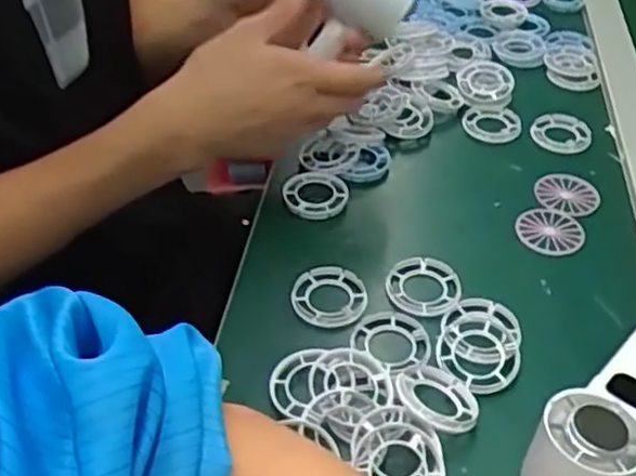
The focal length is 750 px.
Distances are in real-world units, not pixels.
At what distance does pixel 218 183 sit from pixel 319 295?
558mm

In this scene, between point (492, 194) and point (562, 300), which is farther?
point (492, 194)

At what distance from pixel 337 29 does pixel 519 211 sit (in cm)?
20.4

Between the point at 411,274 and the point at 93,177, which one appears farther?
the point at 411,274

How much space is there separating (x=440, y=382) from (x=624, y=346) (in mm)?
116

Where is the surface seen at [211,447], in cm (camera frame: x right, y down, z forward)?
(-3.7, 7.3, 26.2)

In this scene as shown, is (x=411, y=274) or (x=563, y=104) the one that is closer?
(x=411, y=274)

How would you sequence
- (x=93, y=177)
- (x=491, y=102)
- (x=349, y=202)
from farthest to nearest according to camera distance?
(x=491, y=102)
(x=349, y=202)
(x=93, y=177)

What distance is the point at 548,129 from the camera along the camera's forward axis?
680 mm

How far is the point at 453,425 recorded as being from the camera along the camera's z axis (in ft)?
1.390

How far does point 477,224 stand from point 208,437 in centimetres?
37.5

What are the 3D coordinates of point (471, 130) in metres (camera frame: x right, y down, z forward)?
(0.142, -0.100, 0.692)

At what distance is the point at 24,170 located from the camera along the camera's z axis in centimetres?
48.4

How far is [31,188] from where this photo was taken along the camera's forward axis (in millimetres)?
492

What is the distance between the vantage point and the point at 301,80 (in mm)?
534

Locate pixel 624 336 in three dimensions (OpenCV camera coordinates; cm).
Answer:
(19.7, 6.4, 48.0)

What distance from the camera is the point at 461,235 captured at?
589mm

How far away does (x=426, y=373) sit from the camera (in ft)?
1.530

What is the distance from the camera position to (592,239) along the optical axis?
573 mm

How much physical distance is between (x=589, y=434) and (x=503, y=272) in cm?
18.7

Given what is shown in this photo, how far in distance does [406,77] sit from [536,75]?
14.6 centimetres

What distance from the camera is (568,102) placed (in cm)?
71.6

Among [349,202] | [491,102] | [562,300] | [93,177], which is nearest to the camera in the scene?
[93,177]
